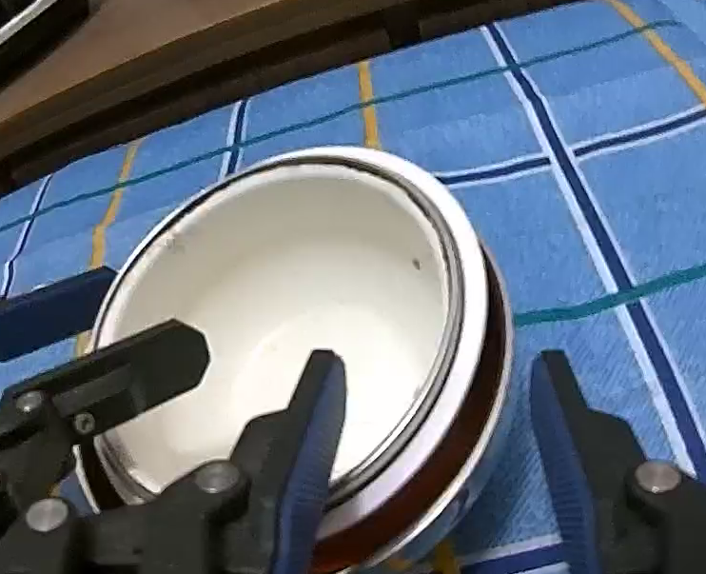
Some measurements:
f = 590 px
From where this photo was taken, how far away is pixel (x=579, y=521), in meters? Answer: Around 0.077 m.
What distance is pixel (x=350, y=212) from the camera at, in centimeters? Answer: Roughly 16.8 cm from the viewpoint.
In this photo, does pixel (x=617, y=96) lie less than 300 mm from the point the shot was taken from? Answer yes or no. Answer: Yes
